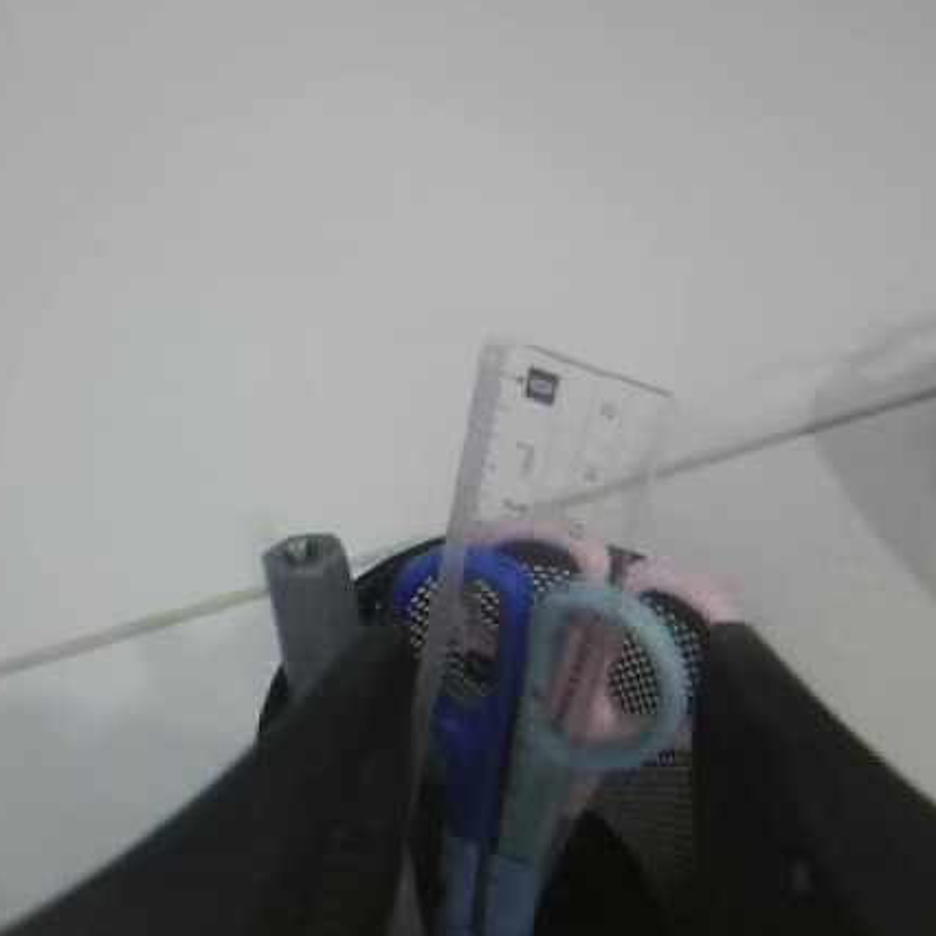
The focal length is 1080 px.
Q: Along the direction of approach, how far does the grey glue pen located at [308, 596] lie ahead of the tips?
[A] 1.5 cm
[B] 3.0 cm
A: B
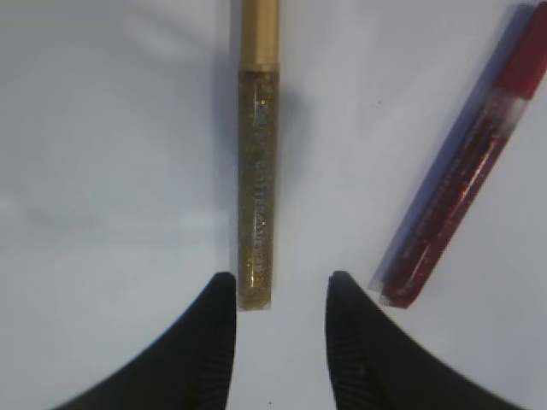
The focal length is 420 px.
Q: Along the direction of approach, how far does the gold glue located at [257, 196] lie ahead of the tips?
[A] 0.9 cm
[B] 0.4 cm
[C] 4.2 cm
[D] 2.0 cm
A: C
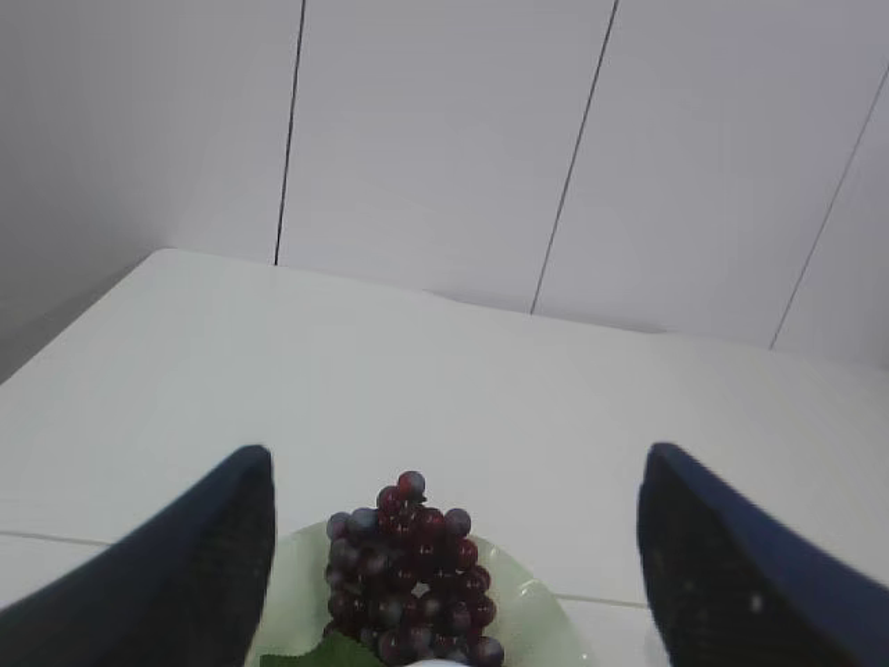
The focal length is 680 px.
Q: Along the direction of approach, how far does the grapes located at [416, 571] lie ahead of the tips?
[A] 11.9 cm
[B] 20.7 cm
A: B
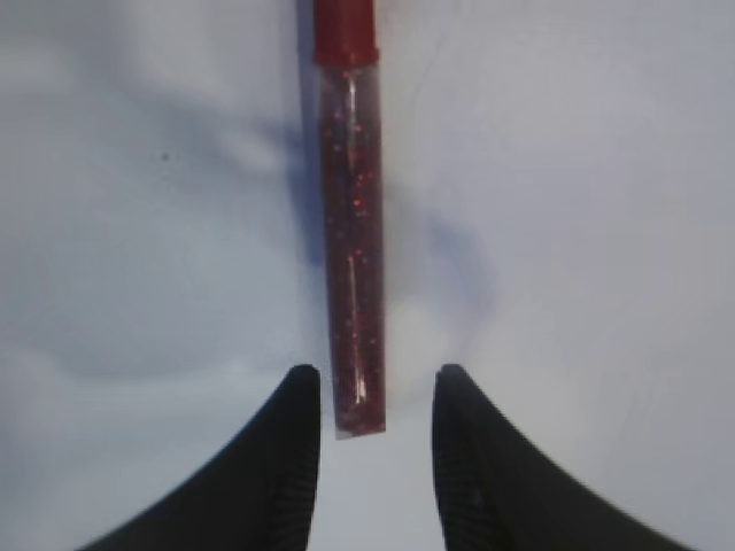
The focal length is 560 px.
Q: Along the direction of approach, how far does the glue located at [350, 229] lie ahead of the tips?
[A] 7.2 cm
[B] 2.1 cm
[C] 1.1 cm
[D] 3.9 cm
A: B
